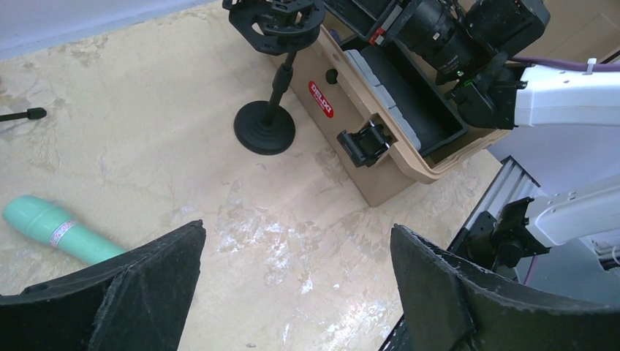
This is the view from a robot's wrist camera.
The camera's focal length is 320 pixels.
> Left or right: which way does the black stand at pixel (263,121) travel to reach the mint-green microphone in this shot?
left
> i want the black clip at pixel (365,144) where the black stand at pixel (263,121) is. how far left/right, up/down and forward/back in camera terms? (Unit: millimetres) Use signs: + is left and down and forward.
+162, -51, +96
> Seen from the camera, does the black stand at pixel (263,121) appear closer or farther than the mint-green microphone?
farther
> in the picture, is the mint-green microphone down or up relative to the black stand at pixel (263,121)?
down
